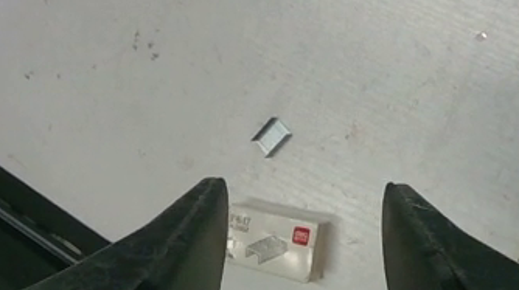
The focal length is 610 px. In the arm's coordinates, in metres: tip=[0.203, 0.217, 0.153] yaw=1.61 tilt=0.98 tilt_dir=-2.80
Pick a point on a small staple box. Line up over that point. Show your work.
Small staple box: at (275, 238)
Where the gripper would land: (438, 169)
Gap right in the image ≈ -0.077 m
Gap up in the image ≈ -0.035 m
Image right, in the arm's axes = (cos(yaw), sin(yaw)) = (cos(1.61), sin(1.61)) = (-0.039, 0.999)
Image up, in the arm's axes = (-sin(yaw), cos(yaw)) = (-0.999, -0.039)
Move = gap right × image right + gap up × image up = -0.077 × (-0.039, 0.999) + (-0.035) × (-0.999, -0.039) = (0.038, -0.076) m
Goal = tip + move = (0.203, 0.217) + (0.038, -0.076) = (0.241, 0.141) m
Length of the move = √(0.038² + (-0.076)²) = 0.085 m
Already lined up (within 0.02 m)? 0.085 ≥ 0.02, so no
